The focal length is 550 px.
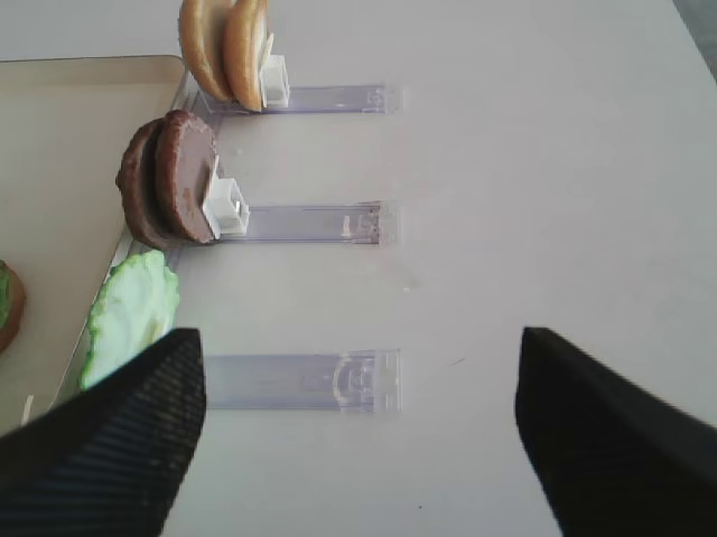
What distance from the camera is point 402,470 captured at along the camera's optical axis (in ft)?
0.999

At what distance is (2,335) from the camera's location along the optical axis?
1.177ft

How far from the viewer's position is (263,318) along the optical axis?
369mm

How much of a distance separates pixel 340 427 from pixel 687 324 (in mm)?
226

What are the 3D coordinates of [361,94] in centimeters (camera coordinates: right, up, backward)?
(0.0, 14.3, -50.1)

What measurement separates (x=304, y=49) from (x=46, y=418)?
521 mm

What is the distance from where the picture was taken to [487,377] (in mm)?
334

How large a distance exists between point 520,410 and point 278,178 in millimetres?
356

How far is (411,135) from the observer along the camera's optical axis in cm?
46.5

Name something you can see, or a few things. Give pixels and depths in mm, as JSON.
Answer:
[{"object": "lettuce leaf", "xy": [132, 312], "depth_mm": 283}]

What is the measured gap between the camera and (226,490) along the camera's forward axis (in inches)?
12.01

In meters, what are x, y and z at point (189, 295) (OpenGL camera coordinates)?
(-0.120, -0.032, -0.384)

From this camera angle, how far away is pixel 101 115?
20.03 inches

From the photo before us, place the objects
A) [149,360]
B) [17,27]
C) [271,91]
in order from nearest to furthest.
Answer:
1. [149,360]
2. [271,91]
3. [17,27]

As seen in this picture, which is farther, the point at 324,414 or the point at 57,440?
the point at 324,414

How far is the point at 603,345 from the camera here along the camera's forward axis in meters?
0.342

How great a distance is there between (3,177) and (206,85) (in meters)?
0.193

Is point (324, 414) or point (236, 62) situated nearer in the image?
point (324, 414)
